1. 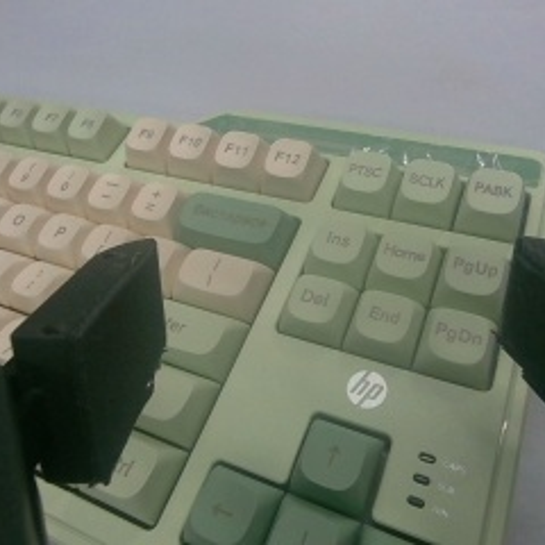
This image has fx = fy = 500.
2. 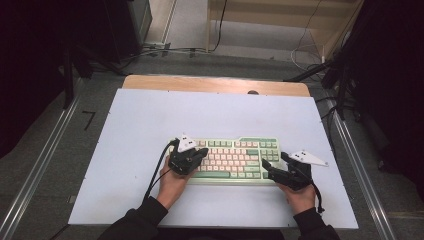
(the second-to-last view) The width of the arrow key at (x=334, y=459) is nineteen millimetres.
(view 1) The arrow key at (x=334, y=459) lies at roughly one hundred ten millimetres from the camera.
